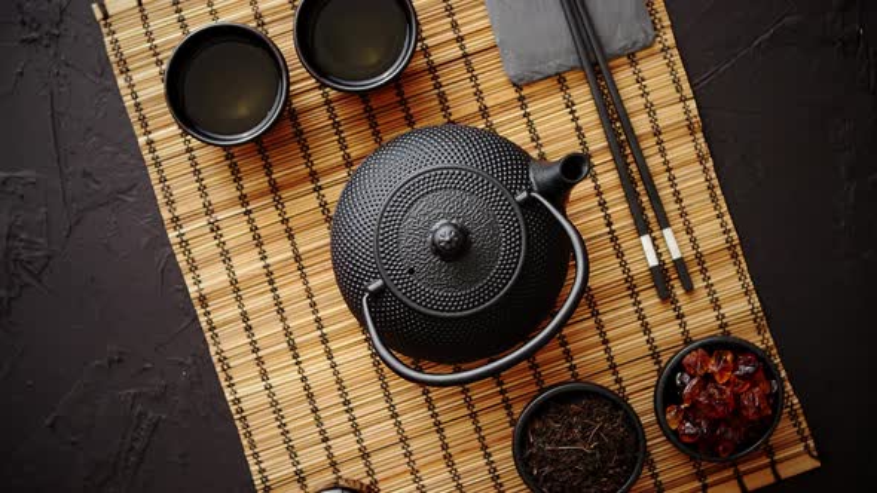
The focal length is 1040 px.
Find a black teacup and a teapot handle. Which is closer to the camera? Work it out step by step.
Black teacup: pixel (226, 83), depth ≈ 68.6 cm
Teapot handle: pixel (518, 352), depth ≈ 57.0 cm
Comparison: 57.0 < 68.6
Answer: teapot handle
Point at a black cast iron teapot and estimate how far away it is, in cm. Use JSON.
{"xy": [457, 250], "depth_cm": 57.9}
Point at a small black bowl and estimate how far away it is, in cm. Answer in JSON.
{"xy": [672, 394], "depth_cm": 68.5}
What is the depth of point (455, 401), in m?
0.714
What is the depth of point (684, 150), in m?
0.713
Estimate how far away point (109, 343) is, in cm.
74.2
